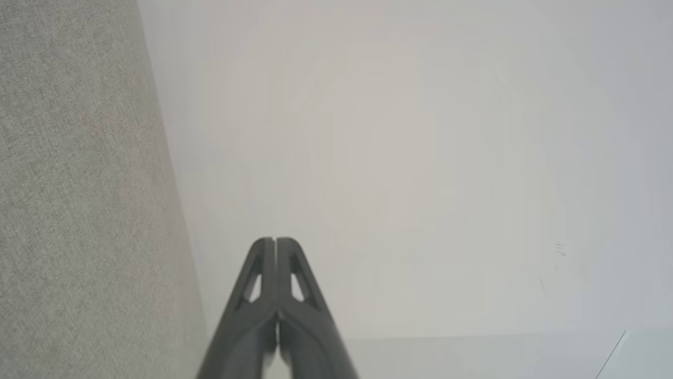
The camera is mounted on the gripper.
Depth order question: does the surface at (650, 203) come after the surface at (205, 45) going away from the camera?
Yes
Distance from camera to the surface at (266, 83) minus distance to the surface at (149, 334): what is it? A rough figure will do. Reply in plain English.
I'd say 20 cm.
Depth of the surface at (127, 147) from the viewer? A rough figure will do. Reply in plain English.
The camera is 29 cm from the surface at (127, 147).
Kindly provide the distance between the surface at (535, 193) and the surface at (455, 224). A rough figure will do. Reply in plain English.
About 12 cm.
